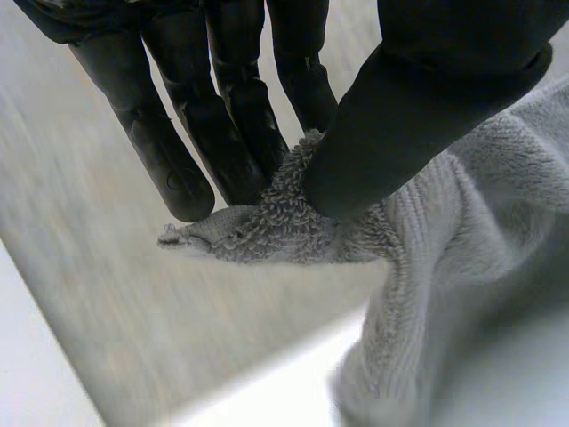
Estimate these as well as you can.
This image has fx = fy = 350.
Question: From the camera, how far is point (339,323)? Tell me briefly.
Answer: The camera is separated from point (339,323) by 62.6 cm.

Question: Quick sanity check: point (268,372) more than 38 cm out from the camera? (yes/no)
Answer: Yes.

Question: distance point (263,367) and point (128,156)
Tell me briefly.
Answer: Measured point to point, point (263,367) and point (128,156) are 41.9 cm apart.

Question: Please give distance of point (339,323) from point (153,390). Tell me briefly.
Answer: The estimated distance from point (153,390) to point (339,323) is 33.9 cm.

